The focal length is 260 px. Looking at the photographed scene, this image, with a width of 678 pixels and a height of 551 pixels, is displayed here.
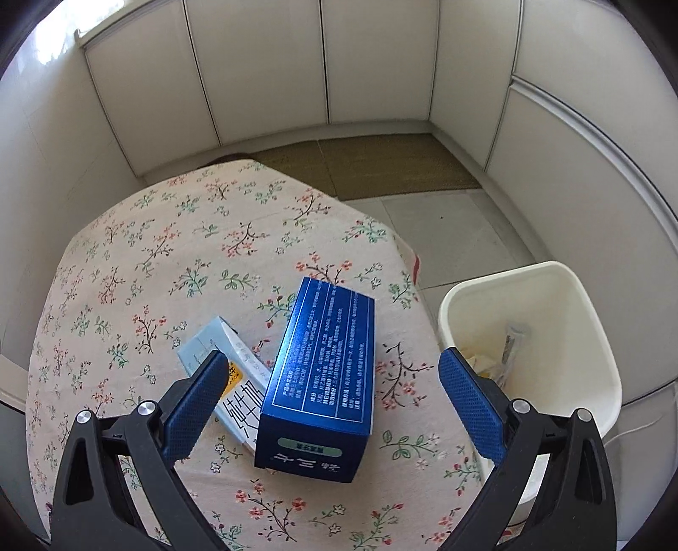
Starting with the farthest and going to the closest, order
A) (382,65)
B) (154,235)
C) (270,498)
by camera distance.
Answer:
(382,65) > (154,235) > (270,498)

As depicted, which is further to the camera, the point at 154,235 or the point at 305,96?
the point at 305,96

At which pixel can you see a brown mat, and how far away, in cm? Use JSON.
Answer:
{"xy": [381, 165], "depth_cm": 79.3}

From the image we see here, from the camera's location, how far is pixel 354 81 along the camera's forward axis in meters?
0.695

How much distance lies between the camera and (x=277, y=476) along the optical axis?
152 mm

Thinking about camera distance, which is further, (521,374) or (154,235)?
(521,374)

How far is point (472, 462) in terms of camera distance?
0.476 ft

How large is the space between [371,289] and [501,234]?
595 mm

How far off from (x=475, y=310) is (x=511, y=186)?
513mm

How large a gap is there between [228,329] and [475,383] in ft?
0.559

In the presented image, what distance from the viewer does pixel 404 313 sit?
0.221m

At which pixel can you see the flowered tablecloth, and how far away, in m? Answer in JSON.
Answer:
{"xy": [178, 263], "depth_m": 0.264}

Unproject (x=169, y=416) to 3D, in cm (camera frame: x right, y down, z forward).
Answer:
(-5.0, 4.2, 6.0)

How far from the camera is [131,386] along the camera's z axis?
0.187 m

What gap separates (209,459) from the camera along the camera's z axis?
155mm

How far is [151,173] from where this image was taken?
2.654 ft

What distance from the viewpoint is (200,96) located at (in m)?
0.613

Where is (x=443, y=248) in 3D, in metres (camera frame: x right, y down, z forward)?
(0.267, -0.077, 0.596)

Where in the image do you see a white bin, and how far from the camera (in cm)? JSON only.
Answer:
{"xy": [551, 296], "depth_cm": 25.7}

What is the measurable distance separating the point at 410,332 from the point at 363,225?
0.441 ft

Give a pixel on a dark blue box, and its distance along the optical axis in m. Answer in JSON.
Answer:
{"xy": [321, 373], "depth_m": 0.134}
